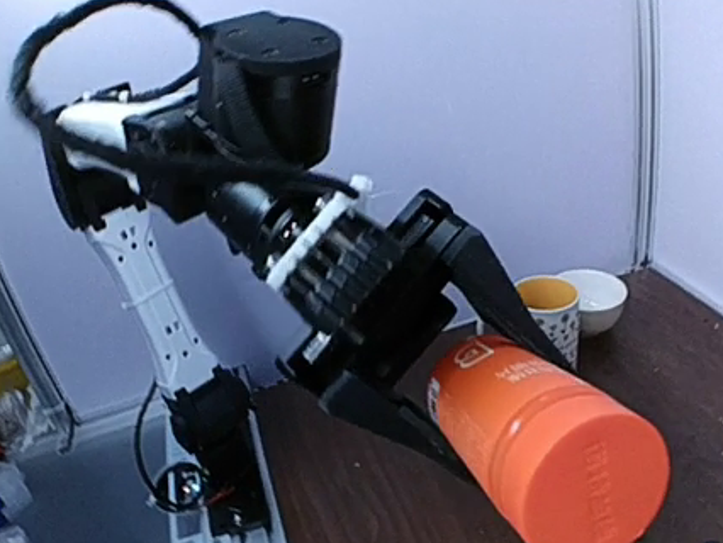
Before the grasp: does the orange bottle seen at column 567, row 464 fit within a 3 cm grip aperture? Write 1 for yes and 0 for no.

0

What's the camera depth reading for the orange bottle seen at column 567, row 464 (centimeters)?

15.2

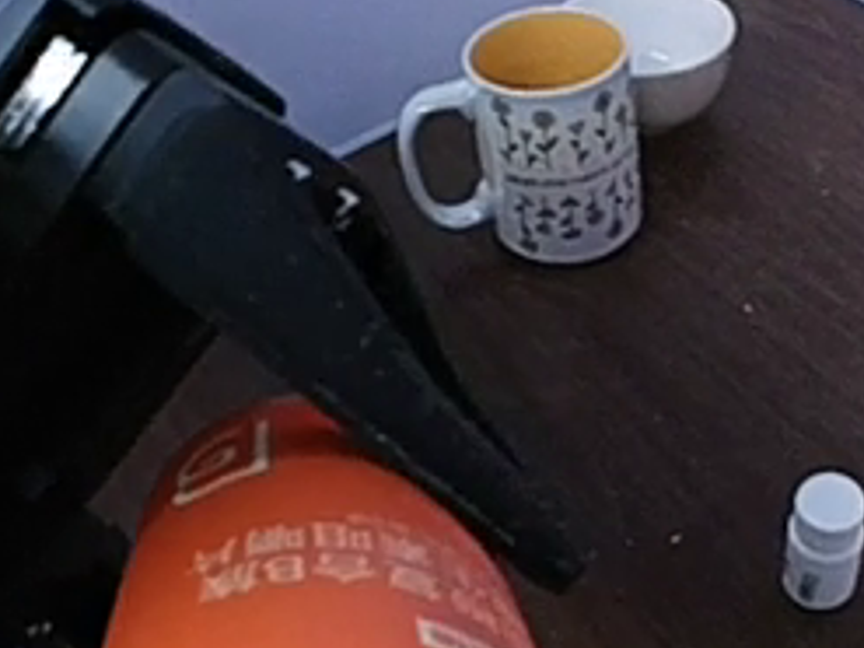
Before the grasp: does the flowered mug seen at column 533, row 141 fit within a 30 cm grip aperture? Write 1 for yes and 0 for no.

1

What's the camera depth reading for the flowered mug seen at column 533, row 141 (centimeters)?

58.3

